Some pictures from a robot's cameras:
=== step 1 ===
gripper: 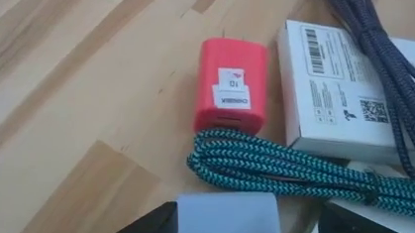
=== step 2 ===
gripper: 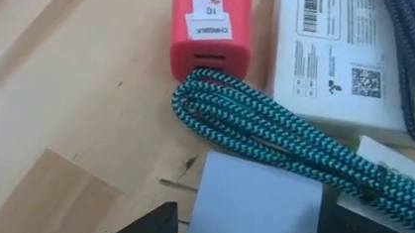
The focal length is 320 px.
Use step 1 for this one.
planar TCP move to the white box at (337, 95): 49 millimetres right; 29 millimetres up
